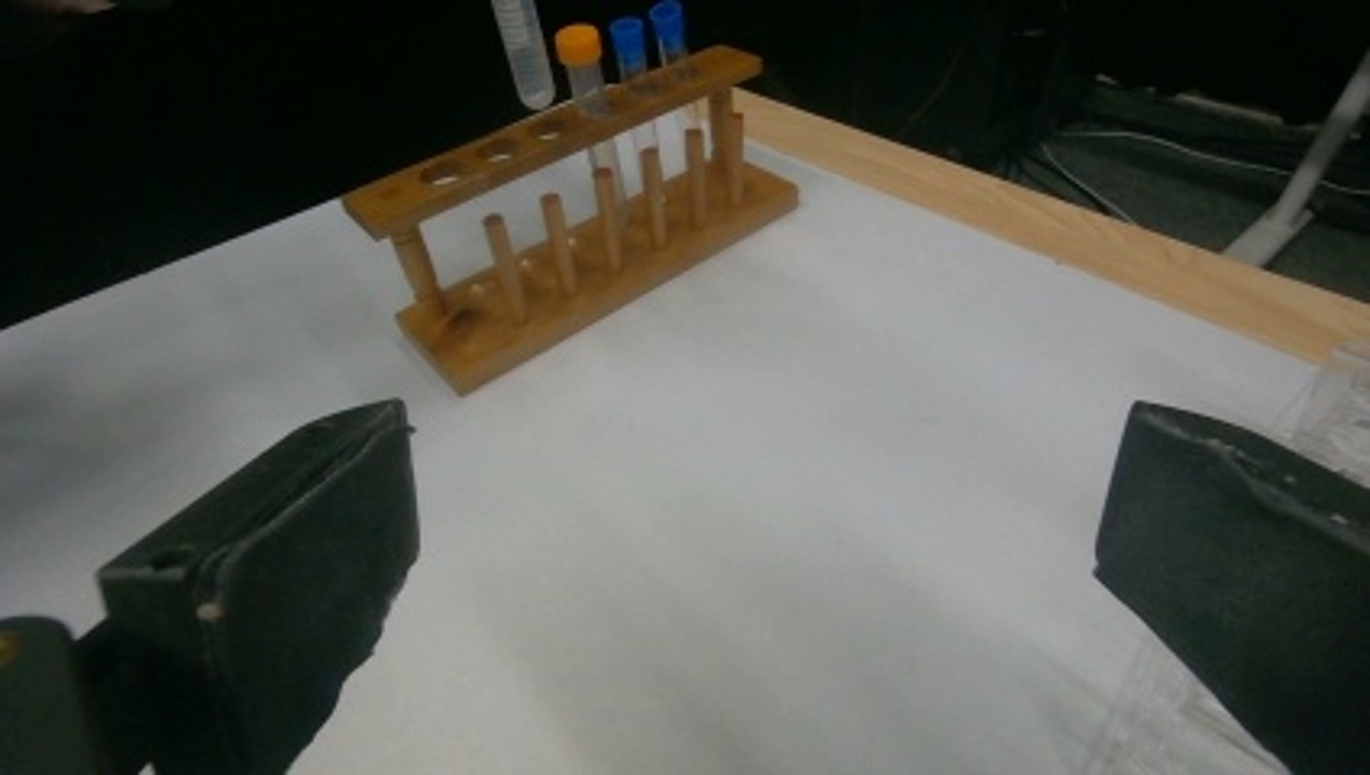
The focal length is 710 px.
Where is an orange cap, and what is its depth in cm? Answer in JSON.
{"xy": [576, 40], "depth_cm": 33.1}
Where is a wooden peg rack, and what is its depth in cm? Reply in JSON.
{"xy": [486, 321], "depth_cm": 35.9}
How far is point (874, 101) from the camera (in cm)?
150.7
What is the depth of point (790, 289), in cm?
38.5
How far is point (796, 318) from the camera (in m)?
0.367
